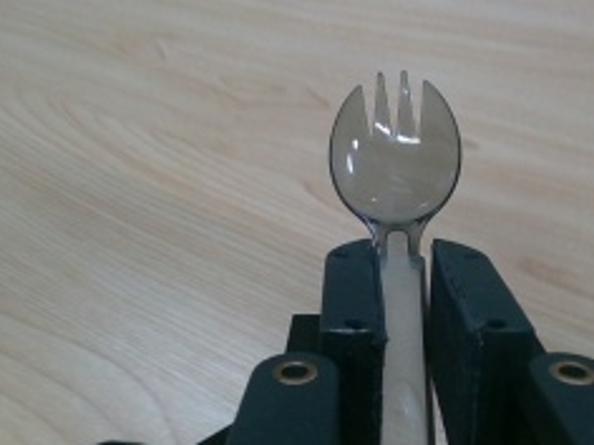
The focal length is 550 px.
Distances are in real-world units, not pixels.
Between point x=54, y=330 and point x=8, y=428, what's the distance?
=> I get 3.4 cm.
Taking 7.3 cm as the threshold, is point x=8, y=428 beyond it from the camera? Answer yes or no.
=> Yes
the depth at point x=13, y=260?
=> It's 22.2 cm away.
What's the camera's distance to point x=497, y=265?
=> It's about 19.0 cm away.
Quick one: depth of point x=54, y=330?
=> Looks like 19.7 cm.
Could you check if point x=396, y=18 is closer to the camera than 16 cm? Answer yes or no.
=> No
